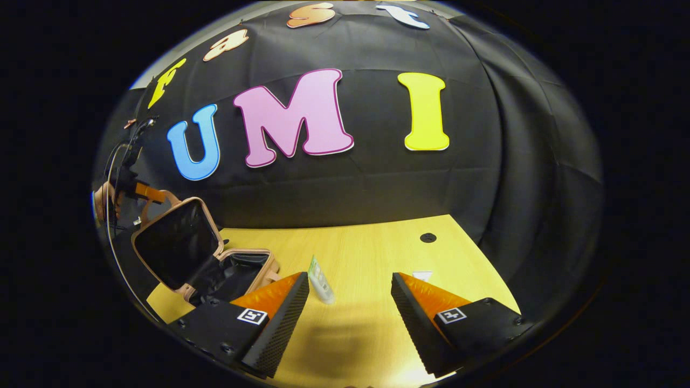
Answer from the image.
Where along the depth axis is the point at (233, 167), counting from the camera?
Answer: The camera is 51.5 cm from the point at (233, 167).
What depth does the camera see the point at (272, 119) at?
Answer: I'd say 44.0 cm.
I'd like the distance from the camera to the point at (467, 163).
Answer: Looks like 50.6 cm.
How far back from the lens is the point at (410, 165)?
Answer: 52.1 cm or so.
